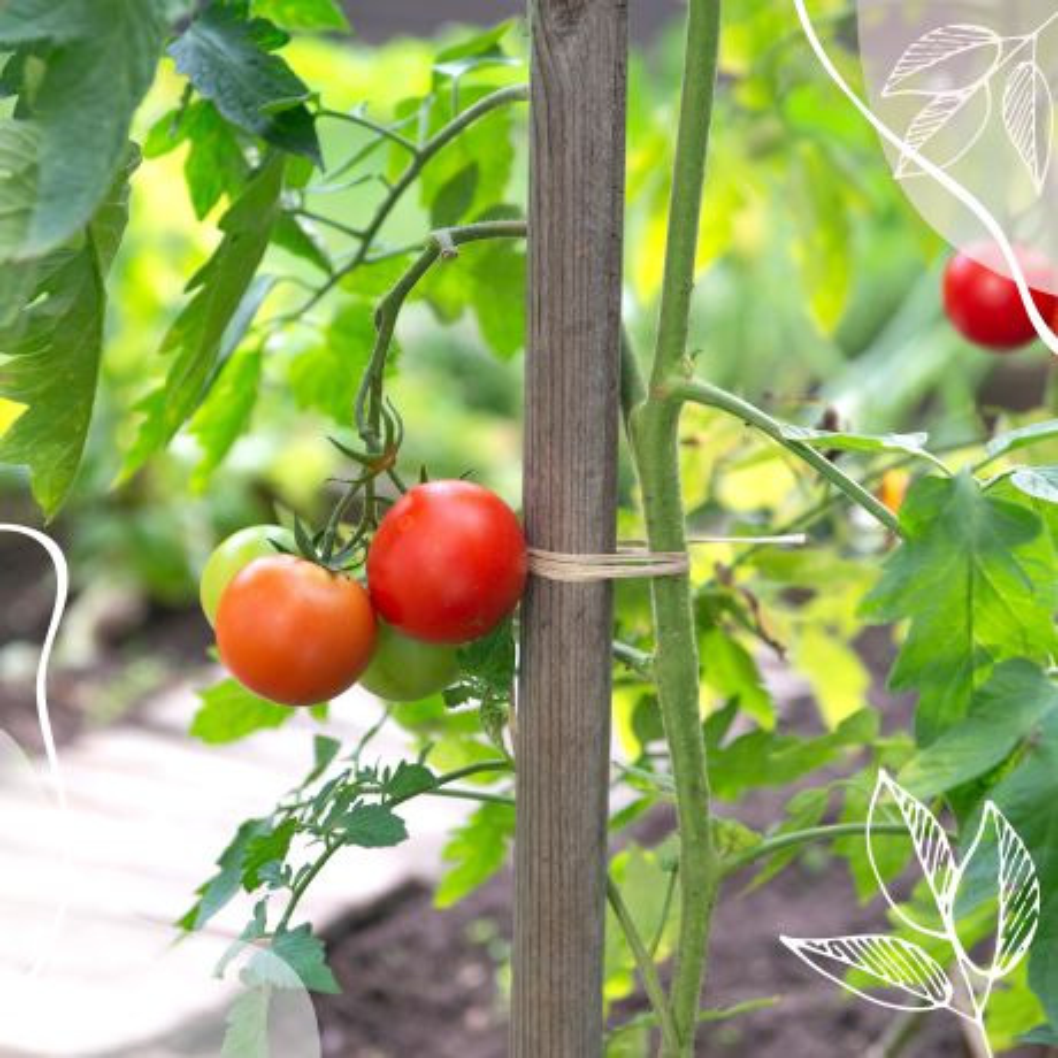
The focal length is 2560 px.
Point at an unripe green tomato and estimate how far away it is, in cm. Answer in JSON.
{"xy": [238, 560], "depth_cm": 99.3}
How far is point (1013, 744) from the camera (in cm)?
89.3
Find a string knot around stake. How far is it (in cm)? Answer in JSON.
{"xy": [638, 560], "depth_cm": 95.9}
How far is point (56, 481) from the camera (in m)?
0.950
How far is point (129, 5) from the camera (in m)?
0.786
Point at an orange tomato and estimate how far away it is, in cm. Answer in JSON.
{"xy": [295, 631], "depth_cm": 93.3}
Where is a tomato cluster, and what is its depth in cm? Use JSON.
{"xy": [376, 622], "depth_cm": 97.0}
